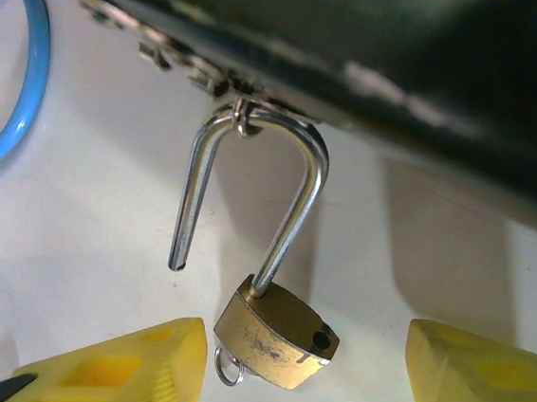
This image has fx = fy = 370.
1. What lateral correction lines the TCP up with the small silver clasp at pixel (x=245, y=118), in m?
left by 0.01
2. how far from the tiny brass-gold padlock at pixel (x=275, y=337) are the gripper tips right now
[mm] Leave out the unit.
8
